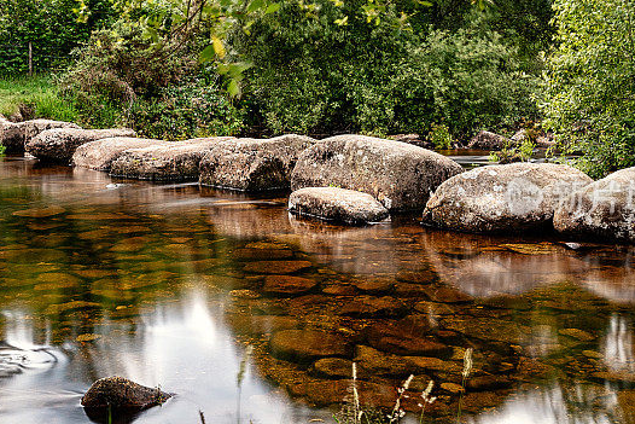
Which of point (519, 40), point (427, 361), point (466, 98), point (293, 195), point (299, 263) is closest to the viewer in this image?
point (427, 361)

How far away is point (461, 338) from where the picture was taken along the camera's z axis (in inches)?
184

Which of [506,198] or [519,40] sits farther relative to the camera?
[519,40]

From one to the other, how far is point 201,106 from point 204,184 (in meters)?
6.98

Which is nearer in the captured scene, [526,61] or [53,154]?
[53,154]

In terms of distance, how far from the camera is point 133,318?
512cm

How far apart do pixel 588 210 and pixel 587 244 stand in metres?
0.48

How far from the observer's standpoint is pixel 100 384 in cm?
368

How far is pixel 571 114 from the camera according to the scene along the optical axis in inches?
415

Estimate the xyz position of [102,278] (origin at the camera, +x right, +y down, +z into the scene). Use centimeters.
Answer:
(-200, 61, 613)

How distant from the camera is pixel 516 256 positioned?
7.17 metres

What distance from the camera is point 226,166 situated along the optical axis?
1255cm

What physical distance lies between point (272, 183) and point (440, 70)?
32.0 feet

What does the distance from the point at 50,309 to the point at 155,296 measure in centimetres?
85

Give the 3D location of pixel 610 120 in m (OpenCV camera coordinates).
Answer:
(4.21, -1.33, 9.76)

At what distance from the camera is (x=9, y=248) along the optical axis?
7.24 meters

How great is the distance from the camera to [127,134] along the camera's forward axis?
17276 mm

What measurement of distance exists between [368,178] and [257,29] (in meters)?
11.0

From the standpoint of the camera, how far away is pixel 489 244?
25.4 ft

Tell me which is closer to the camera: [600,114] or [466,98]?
[600,114]

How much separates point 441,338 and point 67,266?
3817mm

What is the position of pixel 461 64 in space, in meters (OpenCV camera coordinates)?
(4.32, -4.43, 20.11)

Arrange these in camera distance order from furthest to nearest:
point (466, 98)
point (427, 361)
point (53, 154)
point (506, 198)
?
point (466, 98)
point (53, 154)
point (506, 198)
point (427, 361)
